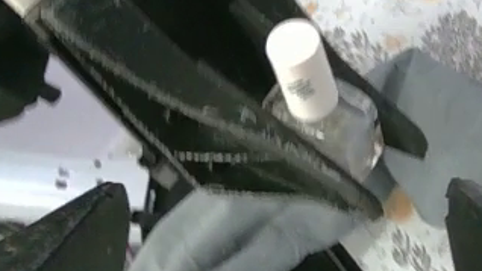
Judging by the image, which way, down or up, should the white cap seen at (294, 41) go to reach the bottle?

down

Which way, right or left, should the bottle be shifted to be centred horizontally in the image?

left

